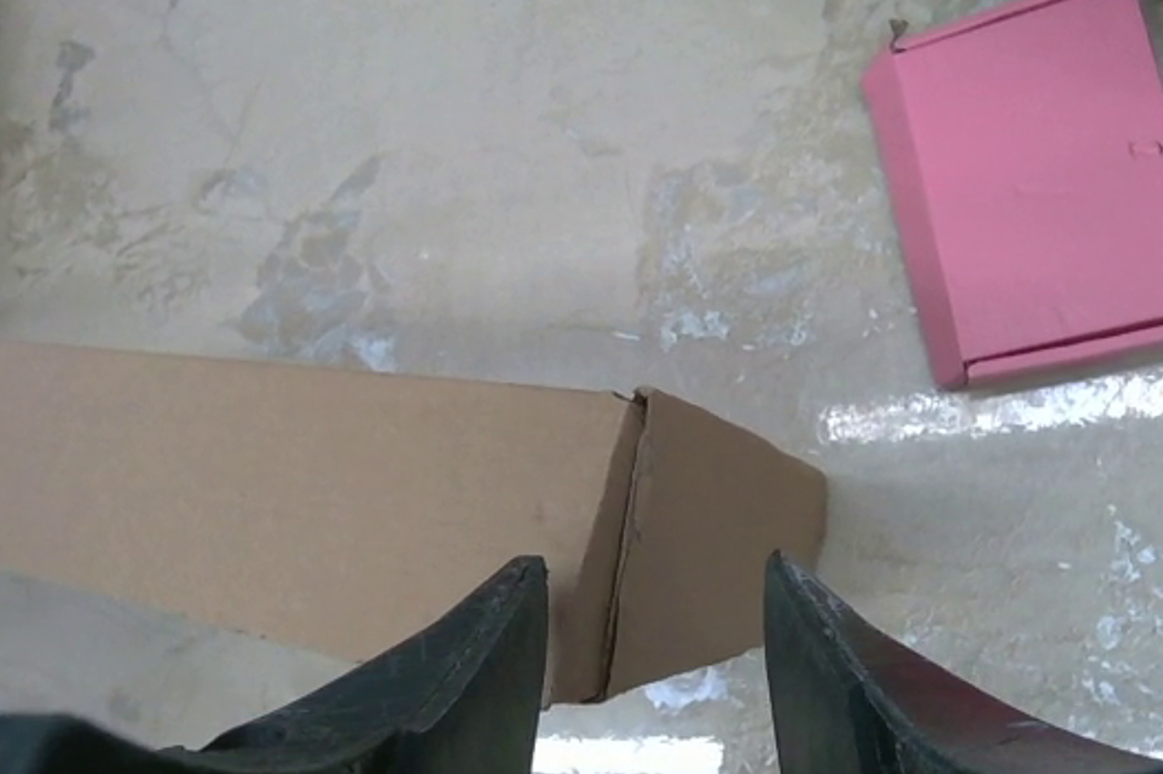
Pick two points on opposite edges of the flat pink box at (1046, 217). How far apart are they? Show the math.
Physical size ≈ 12.9 cm
Edges: (990, 11), (1086, 361)
Size in pixels = √((1086 - 990)² + (361 - 11)²) = 363 px
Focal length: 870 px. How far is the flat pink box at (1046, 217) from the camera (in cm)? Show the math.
Depth = focal length × physical size / size in pixels = 870 × 12.9 / 363 = 30.9 cm
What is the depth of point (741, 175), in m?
0.360
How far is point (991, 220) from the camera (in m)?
0.297
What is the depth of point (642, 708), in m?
0.354
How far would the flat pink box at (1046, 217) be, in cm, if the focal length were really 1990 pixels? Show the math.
Depth = focal length × physical size / size in pixels = 1990 × 12.9 / 363 = 70.7 cm
